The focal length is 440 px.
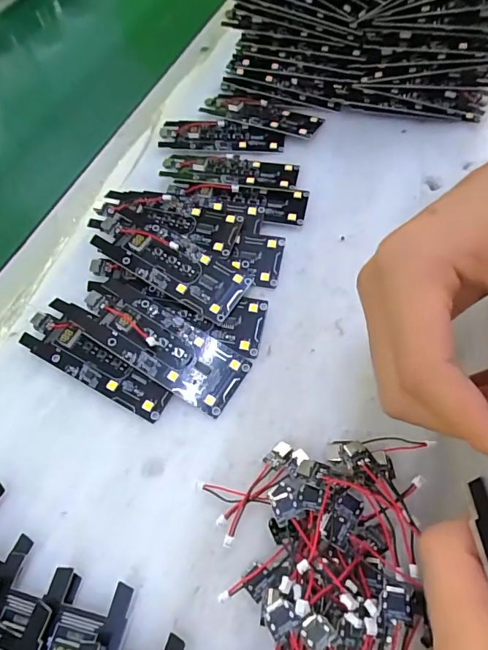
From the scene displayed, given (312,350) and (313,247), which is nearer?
(312,350)

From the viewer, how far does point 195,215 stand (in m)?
0.29

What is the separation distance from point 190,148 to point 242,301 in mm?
158

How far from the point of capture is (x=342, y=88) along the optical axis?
35.1 centimetres

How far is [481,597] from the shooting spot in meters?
0.12

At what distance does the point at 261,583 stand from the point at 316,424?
3.01 inches

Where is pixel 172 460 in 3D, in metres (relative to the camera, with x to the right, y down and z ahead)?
(-0.036, 0.068, 0.219)

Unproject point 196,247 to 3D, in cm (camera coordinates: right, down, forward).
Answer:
(-3.0, -4.8, 27.4)

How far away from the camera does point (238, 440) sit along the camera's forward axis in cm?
22.3

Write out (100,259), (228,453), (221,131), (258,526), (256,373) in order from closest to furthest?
(258,526) → (228,453) → (256,373) → (100,259) → (221,131)

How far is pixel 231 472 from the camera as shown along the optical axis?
21.4 centimetres

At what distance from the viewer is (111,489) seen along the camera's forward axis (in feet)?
0.70

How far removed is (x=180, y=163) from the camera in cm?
32.9

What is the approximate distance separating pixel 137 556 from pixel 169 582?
1.9cm

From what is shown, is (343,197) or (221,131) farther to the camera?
(221,131)

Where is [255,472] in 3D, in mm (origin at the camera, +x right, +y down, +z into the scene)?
(6, 72, 213)

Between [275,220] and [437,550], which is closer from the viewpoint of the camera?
[437,550]

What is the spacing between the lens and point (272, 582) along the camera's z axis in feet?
0.60

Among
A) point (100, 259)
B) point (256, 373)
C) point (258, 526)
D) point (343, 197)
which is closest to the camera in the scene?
point (258, 526)

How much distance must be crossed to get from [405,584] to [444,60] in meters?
0.33

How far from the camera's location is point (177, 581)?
19.2cm

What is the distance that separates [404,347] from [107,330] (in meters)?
0.16

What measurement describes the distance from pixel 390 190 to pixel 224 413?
20.0 cm
